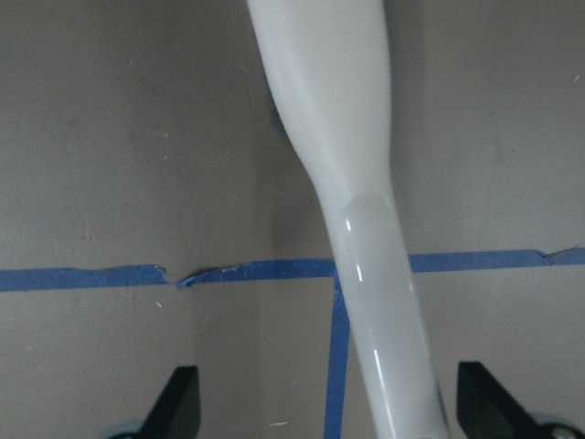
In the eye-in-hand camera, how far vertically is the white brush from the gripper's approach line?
11.1 cm up
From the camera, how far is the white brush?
12.0 cm
